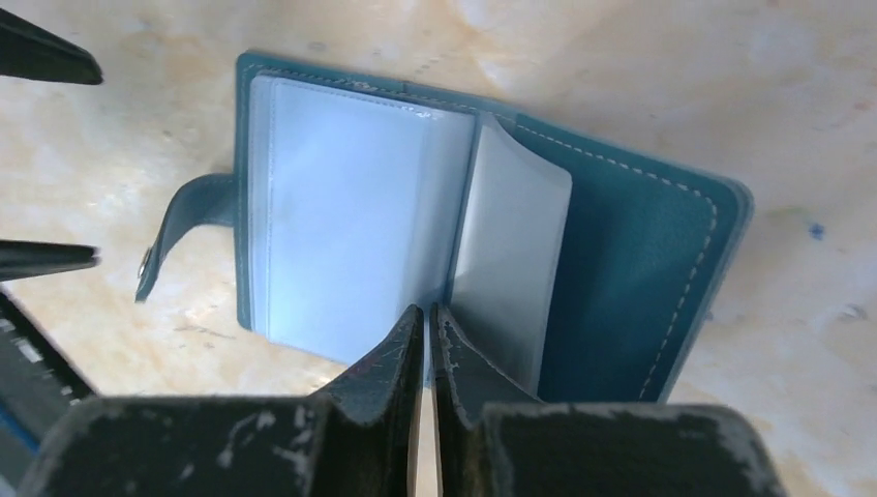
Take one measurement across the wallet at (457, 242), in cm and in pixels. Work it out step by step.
True size ≈ 16.1 cm
Edge pixels: (225, 174), (704, 316)
Apparent size = √((704 - 225)² + (316 - 174)²) = 500 px
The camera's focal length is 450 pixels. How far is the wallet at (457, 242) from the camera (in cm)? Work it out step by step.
Depth = focal length · true size / apparent size = 450 · 16.1 / 500 = 14.5 cm
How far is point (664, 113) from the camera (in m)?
0.117
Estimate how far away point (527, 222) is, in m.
0.124
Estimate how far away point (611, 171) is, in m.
0.119
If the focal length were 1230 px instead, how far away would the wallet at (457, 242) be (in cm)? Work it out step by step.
Depth = focal length · true size / apparent size = 1230 · 16.1 / 500 = 39.6 cm
